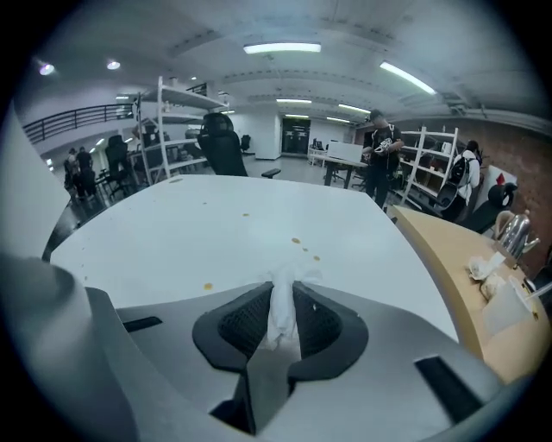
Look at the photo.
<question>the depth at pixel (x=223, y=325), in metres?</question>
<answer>The depth is 0.059 metres.</answer>
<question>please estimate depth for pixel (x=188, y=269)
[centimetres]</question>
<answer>That's 12.4 centimetres.</answer>
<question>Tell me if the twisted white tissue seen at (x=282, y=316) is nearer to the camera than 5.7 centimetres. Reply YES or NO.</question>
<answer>NO</answer>
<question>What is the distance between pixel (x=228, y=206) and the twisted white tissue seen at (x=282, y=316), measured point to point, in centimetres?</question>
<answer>Approximately 22.1 centimetres.</answer>
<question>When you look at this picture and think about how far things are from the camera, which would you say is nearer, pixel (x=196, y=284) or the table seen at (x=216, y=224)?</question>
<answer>Looks like pixel (x=196, y=284).</answer>
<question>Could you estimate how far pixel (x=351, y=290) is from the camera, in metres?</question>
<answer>I'd estimate 0.116 metres.</answer>
